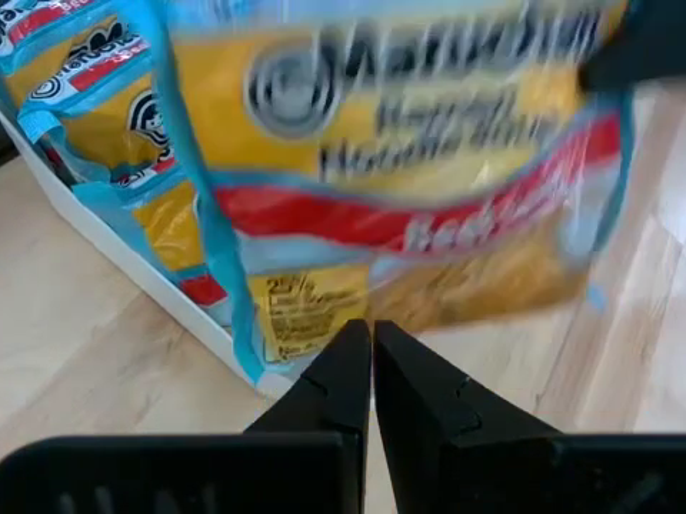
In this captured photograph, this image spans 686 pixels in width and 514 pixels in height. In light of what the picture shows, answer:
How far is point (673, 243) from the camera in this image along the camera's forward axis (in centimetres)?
44.9

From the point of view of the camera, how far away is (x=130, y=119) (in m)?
0.158

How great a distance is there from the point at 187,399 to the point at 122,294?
0.200 ft

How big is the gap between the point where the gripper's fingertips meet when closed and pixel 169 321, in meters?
0.153

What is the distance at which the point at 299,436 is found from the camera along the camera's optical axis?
0.118 feet

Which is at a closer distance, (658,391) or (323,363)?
(323,363)

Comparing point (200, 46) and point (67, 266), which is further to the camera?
point (67, 266)

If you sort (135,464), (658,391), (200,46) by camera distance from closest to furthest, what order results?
(135,464)
(200,46)
(658,391)

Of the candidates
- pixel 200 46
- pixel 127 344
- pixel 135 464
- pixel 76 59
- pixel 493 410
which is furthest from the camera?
pixel 127 344

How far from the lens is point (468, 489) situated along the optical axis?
0.052 metres

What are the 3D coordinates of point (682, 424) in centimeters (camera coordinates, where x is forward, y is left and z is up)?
(36.1, -26.2, -13.0)

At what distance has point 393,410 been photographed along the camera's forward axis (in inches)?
3.25

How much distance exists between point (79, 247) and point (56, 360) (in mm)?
56

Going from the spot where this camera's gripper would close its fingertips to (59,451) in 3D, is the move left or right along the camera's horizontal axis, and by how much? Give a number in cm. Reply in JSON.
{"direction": "left", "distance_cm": 2.8}

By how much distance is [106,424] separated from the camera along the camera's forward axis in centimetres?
20.2

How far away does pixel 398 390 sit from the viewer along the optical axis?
80 mm

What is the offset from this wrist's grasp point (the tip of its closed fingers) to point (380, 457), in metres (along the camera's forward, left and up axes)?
(0.140, -0.014, -0.088)

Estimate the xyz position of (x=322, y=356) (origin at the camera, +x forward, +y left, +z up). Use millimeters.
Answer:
(85, 4, -18)

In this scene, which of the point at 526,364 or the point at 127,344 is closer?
the point at 127,344

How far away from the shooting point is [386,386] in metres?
0.087

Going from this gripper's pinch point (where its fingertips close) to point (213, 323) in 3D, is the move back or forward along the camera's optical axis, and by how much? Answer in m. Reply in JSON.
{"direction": "forward", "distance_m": 0.085}

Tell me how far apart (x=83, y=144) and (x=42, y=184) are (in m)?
0.084

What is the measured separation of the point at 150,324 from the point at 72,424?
55 mm

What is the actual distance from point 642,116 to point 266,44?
556 mm

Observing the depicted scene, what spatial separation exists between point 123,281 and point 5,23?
0.122 meters

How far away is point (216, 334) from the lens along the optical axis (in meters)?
0.202

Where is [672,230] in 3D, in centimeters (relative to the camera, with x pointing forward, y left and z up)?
(45.7, -32.0, 2.6)
